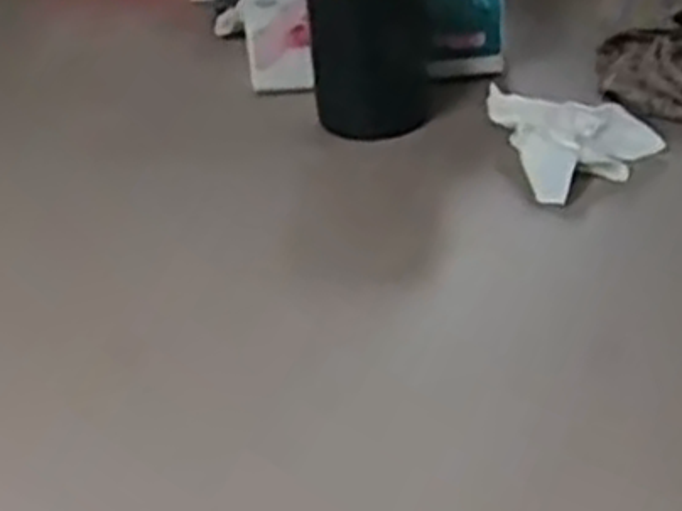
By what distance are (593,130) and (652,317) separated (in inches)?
5.01

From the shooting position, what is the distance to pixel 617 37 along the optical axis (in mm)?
746

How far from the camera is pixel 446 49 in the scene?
0.75 m

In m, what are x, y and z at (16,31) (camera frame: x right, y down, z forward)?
(-0.254, -0.175, 0.936)

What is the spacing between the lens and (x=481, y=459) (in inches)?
34.17

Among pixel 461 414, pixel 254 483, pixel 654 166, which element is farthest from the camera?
pixel 254 483

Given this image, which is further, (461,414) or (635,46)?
(461,414)

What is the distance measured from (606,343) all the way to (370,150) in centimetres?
18.9

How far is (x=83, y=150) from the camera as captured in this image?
2.838 feet

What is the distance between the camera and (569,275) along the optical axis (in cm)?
71.5

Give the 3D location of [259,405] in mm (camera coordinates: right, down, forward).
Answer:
(-62, 114, 927)

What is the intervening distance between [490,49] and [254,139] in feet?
0.52

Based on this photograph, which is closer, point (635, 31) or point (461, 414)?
point (635, 31)

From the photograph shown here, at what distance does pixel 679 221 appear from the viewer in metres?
0.66

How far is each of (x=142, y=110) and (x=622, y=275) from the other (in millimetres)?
329

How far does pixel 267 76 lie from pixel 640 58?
0.23 metres

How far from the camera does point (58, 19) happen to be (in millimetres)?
902

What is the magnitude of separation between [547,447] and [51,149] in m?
0.41

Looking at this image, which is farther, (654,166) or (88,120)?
(88,120)

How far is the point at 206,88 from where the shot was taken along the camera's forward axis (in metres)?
0.78

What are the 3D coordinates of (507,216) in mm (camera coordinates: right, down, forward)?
(91, -21, 672)

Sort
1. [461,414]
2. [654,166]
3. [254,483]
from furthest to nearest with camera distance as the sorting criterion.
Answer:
[254,483] → [461,414] → [654,166]

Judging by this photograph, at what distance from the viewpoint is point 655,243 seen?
2.221 feet
